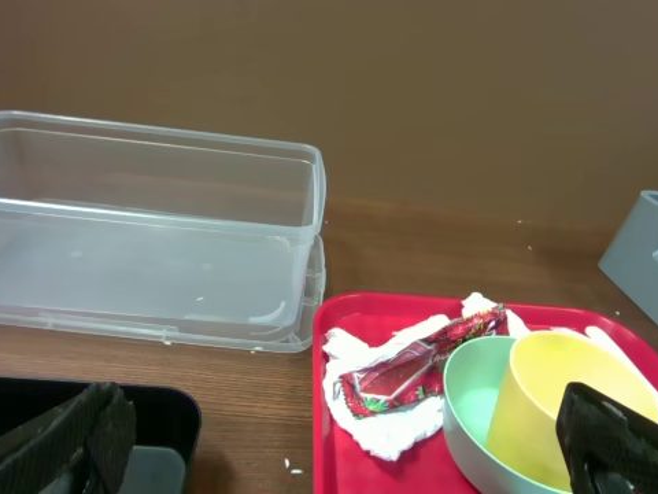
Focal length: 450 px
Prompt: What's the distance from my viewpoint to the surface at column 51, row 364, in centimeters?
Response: 31.0

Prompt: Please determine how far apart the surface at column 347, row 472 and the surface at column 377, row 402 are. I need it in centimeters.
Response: 5.1

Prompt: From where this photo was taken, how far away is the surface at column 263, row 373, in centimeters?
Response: 32.4

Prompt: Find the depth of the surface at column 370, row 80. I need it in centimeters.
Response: 54.4

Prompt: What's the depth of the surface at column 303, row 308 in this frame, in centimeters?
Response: 38.4

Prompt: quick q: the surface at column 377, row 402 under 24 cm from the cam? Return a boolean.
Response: false

